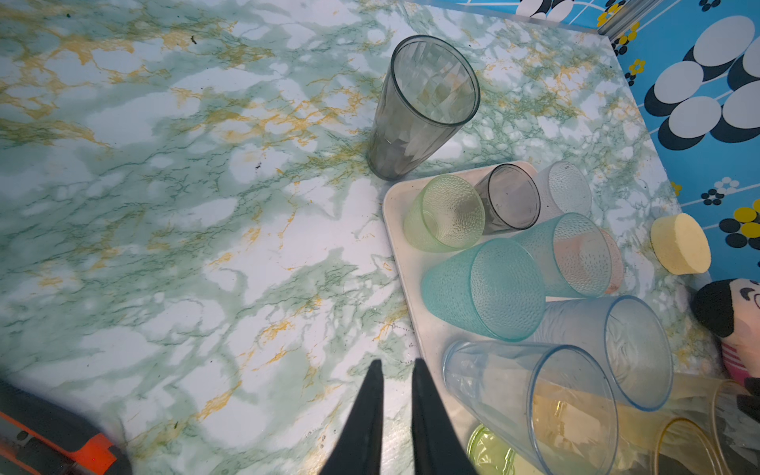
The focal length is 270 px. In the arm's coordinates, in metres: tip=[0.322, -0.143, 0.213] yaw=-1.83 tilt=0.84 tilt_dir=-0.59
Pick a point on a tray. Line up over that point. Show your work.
Tray: at (436, 333)
Going straight down, the gripper lands at: (327, 334)
Gap right in the image ≈ 0.123 m
Gap up in the image ≈ -0.003 m
Image right, in the arm's axes = (cos(yaw), sin(yaw)) = (cos(-1.83), sin(-1.83)) = (-0.256, -0.967)
Image up, in the arm's axes = (-sin(yaw), cos(yaw)) = (0.967, -0.256)
Move = gap right * image right + gap up * image up = 0.123 * (-0.256, -0.967) + (-0.003) * (0.967, -0.256) = (-0.034, -0.118) m
Target = tip + move = (0.322, -0.143) + (-0.034, -0.118) = (0.288, -0.261) m
Length of the move = sqrt((-0.034)^2 + (-0.118)^2) = 0.123 m
Lined up to begin with (within 0.02 m)? 0.123 >= 0.02, so no
